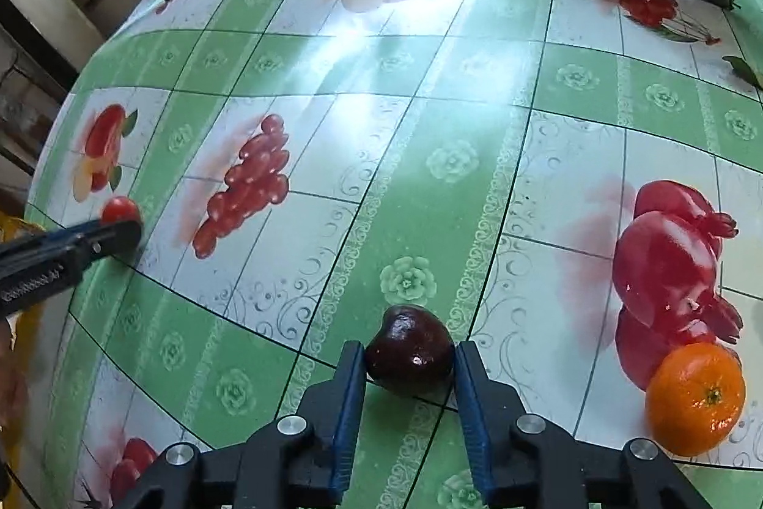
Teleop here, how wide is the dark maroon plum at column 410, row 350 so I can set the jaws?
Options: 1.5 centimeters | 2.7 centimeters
2.7 centimeters
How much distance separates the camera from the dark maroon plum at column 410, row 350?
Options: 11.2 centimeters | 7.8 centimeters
11.2 centimeters
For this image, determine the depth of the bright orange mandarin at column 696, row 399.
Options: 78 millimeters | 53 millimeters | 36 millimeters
78 millimeters
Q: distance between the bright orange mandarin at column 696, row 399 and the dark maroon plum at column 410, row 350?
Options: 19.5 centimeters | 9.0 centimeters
9.0 centimeters
